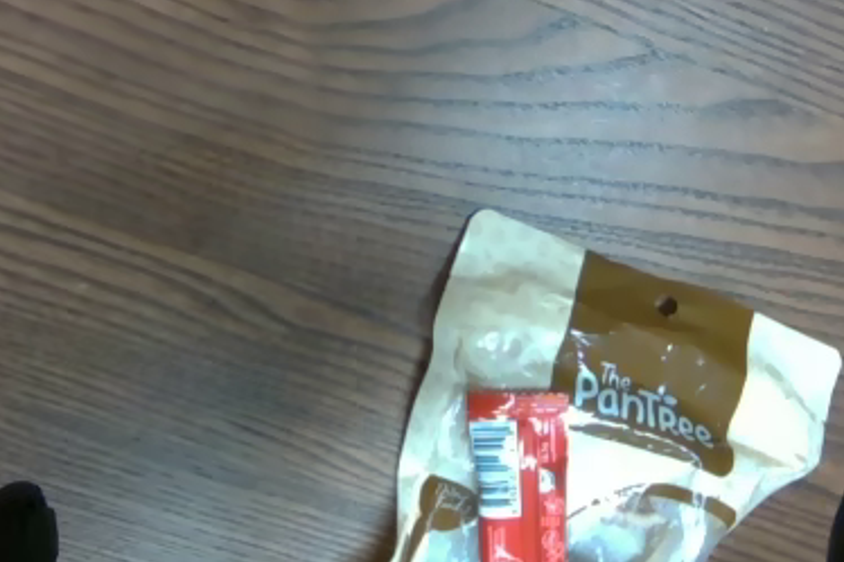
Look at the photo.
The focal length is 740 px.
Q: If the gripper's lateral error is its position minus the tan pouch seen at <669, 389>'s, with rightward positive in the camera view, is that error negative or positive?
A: negative
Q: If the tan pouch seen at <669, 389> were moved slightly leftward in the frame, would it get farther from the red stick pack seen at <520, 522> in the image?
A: no
